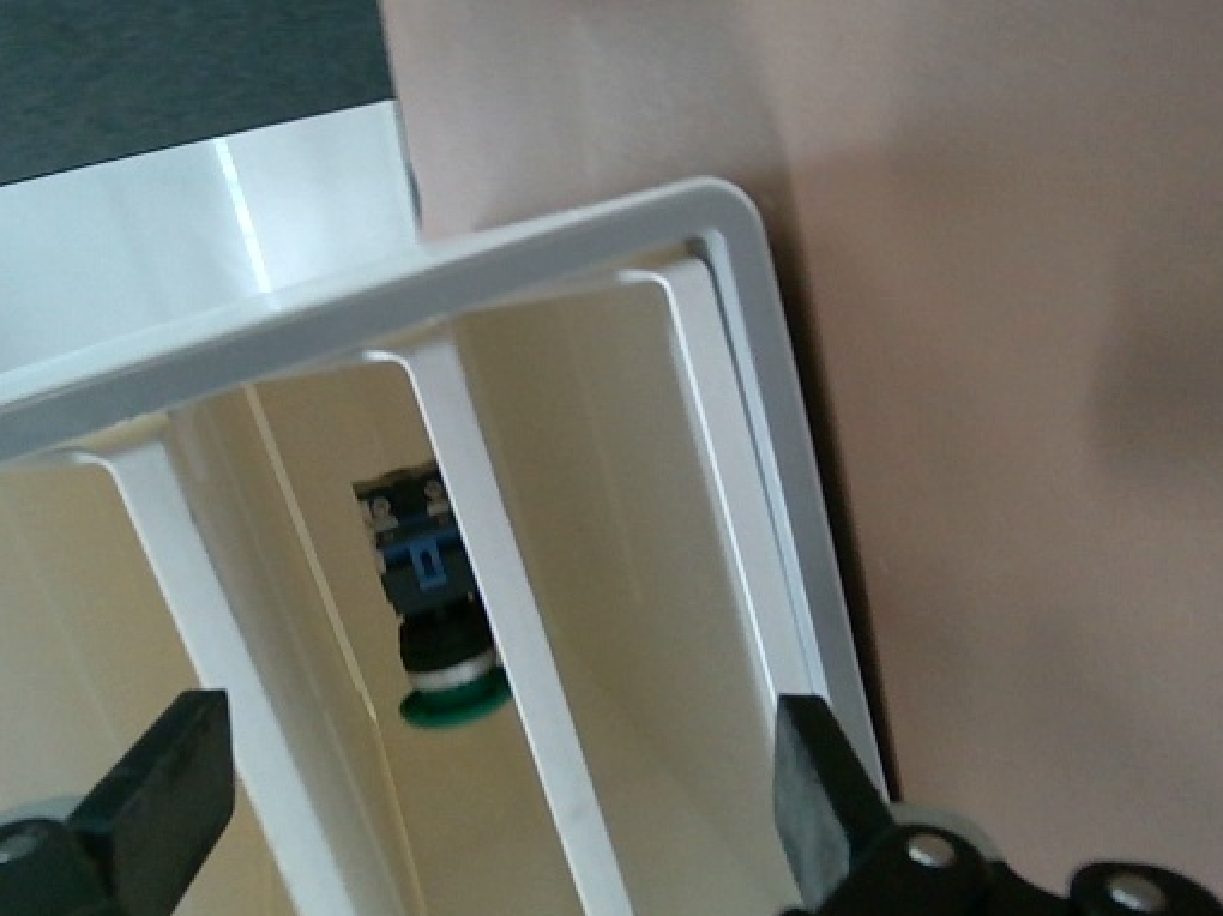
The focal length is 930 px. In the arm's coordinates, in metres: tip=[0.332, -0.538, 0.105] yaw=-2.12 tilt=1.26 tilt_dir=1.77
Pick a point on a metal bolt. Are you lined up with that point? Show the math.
Metal bolt: pixel (1133, 888)
Where the gripper would land, going straight down: (994, 527)
Offset right in the image ≈ 0.066 m
Offset up in the image ≈ 0.055 m (as if seen from straight overhead; perspective puts the point's pixel below the landing spot)
Image right, in the arm's axes = (cos(yaw), sin(yaw)) = (cos(-2.12), sin(-2.12)) = (-0.522, -0.853)
Image up, in the arm's axes = (-sin(yaw), cos(yaw)) = (0.853, -0.522)
Move = offset right · image right + offset up · image up = 0.066 · (-0.522, -0.853) + 0.055 · (0.853, -0.522) = (0.012, -0.085) m
Target = tip + move = (0.332, -0.538) + (0.012, -0.085) = (0.344, -0.623) m
Distance to move = √(0.012² + (-0.085)²) = 0.086 m
Lined up (within 0.02 m)? 0.086 ≥ 0.02, so no
